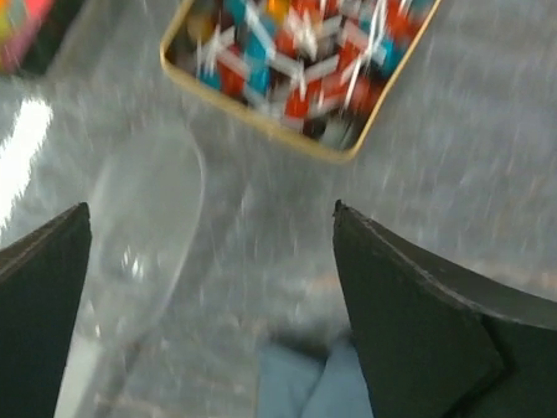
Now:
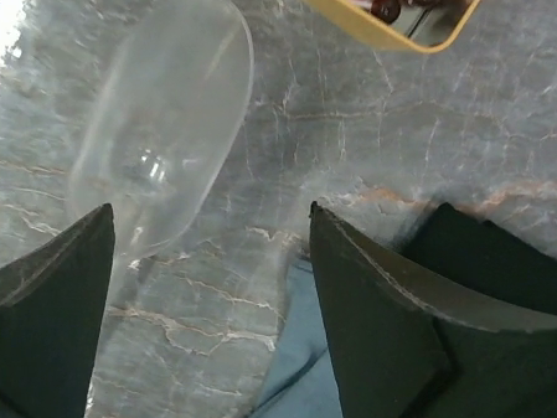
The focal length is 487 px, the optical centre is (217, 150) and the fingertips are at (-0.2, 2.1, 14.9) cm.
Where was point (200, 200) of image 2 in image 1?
[172, 286]
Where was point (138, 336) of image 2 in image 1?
out of view
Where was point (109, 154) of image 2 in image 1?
[99, 256]
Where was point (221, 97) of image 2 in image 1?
[188, 204]
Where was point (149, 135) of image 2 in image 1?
[130, 238]
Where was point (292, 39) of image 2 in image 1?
[244, 154]
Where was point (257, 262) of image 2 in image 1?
[230, 347]
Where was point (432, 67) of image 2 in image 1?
[361, 171]
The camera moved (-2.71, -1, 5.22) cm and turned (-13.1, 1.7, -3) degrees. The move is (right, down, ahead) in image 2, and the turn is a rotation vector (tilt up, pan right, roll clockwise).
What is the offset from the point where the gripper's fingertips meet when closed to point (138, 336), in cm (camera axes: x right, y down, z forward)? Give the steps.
In image 1: out of view, so can't triangulate
Estimated depth ~ 26.9 cm
Right of the camera = (x - centre x) * depth / focal length = (138 - 217) * 26.9 / 487 = -4.4 cm
Down from the camera = (y - centre y) * depth / focal length = (336 - 150) * 26.9 / 487 = 10.3 cm
From the fingertips = (right, down, depth) - fingertips = (-4.4, 10.3, 26.9) - (-0.2, 2.1, 14.9) = (-4.2, 8.2, 12.0) cm
Is that point where the fingertips would close? no
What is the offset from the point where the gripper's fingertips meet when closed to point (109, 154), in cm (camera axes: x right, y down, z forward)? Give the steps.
In image 1: (99, 256)
Lens distortion: small
Without the rotation = (99, 256) rotated by (13.1, -1.7, 3) degrees = (84, 137)
Shift in x = 84 - 109 = -25 px
Pixels from centre = 84 - 217 = -133 px
Depth = (focal length * move right - pixels from centre * move ahead) / shift = (487 * (-2.71) - (-133) * 5.22) / (-25) = (-1319.77 - (-694.26)) / (-25) = -625.51 / (-25) = 25.0 cm
Right of the camera = (x - centre x) * depth / focal length = (109 - 217) * 25.0 / 487 = -5.5 cm
Down from the camera = (y - centre y) * depth / focal length = (154 - 150) * 25.0 / 487 = 0.2 cm
From the fingertips = (right, down, depth) - fingertips = (-5.5, 0.2, 25.0) - (-0.2, 2.1, 14.9) = (-5.3, -1.9, 10.1) cm
Is that point where the fingertips would close? no
